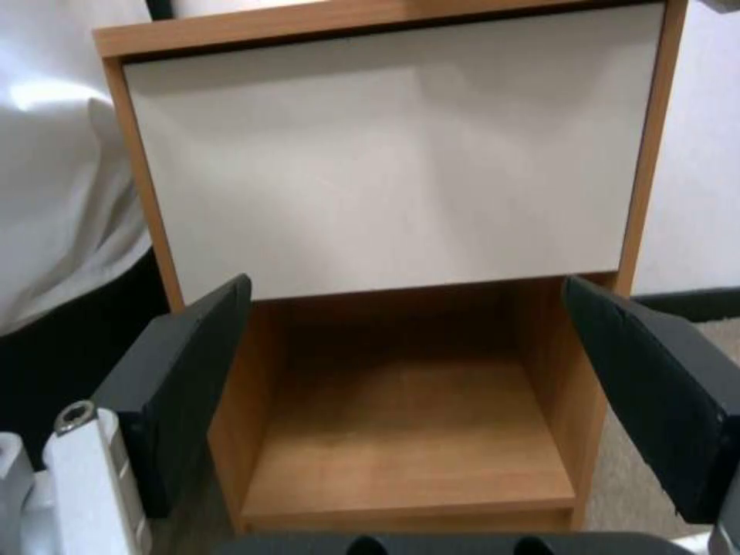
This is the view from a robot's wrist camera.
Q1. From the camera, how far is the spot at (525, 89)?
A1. Somewhere near 246 mm.

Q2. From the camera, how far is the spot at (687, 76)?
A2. Somewhere near 538 mm.

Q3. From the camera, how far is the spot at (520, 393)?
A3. Somewhere near 507 mm.

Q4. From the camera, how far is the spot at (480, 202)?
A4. Somewhere near 275 mm.

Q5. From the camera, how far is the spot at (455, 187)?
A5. Somewhere near 272 mm.

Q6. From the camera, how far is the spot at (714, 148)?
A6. Somewhere near 570 mm.

